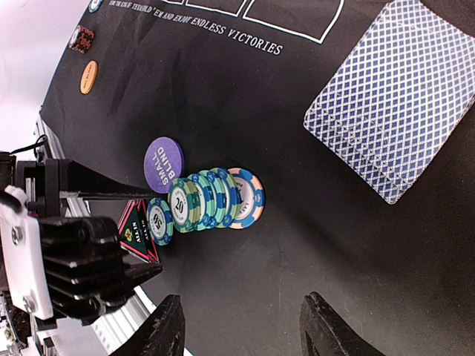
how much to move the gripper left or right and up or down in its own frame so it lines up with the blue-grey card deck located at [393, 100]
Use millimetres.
69 to the right and 77 up

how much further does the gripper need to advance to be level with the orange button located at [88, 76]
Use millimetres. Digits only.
263

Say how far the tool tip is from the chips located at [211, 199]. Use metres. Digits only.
0.079

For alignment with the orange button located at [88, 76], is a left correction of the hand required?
Yes.

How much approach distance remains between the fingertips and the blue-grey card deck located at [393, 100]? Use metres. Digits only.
0.039

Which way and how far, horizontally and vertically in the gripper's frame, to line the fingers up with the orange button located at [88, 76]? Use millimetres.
211 to the left and 90 up

